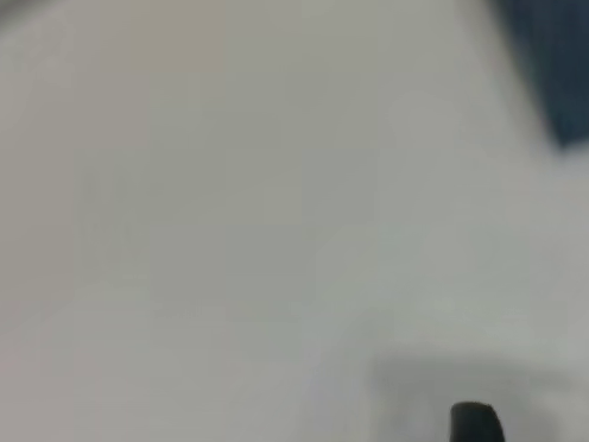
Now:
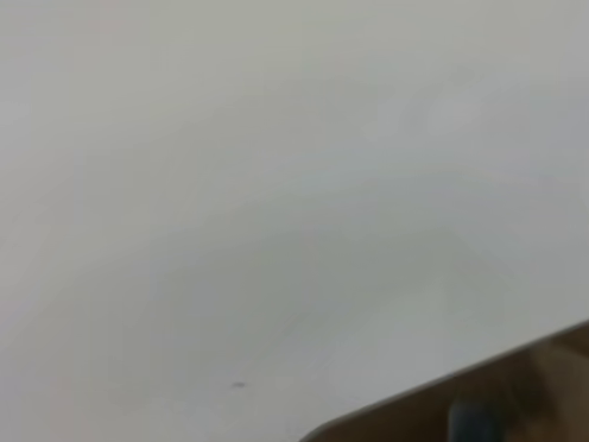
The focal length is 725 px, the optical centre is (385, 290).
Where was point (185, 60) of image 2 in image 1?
[334, 363]
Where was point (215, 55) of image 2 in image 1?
[358, 352]
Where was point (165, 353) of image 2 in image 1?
out of view
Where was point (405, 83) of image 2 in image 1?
[531, 346]
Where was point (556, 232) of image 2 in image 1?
out of view
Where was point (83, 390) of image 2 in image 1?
out of view
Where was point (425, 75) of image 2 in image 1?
[548, 334]
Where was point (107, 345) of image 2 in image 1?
out of view
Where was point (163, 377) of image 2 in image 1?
out of view
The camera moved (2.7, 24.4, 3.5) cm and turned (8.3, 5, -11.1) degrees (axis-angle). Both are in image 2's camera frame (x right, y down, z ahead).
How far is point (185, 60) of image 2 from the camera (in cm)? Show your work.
Same point in image 1: (334, 363)
Lens distortion: small
Corrected for the turn = (334, 363) rotated by (-8.3, -5, 11.1) degrees = (244, 454)
Disparity in y = 454 - 60 = 394 px
Pixels from centre = 454 - 290 = 164 px
Depth = (focal length * move down - pixels from centre * move ahead) / disparity = (725 * 24.4 - 164 * 3.5) / 394 = (17690 - 574) / 394 = 17116 / 394 = 43.4 cm
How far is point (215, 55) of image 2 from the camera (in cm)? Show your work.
Same point in image 1: (358, 352)
Lens distortion: small
Corrected for the turn = (358, 352) rotated by (-8.3, -5, 11.1) degrees = (271, 447)
Disparity in y = 447 - 55 = 392 px
Pixels from centre = 447 - 290 = 157 px
Depth = (focal length * move down - pixels from centre * move ahead) / disparity = (725 * 24.4 - 157 * 3.5) / 392 = (17690 - 549.5) / 392 = 17140.5 / 392 = 43.7 cm
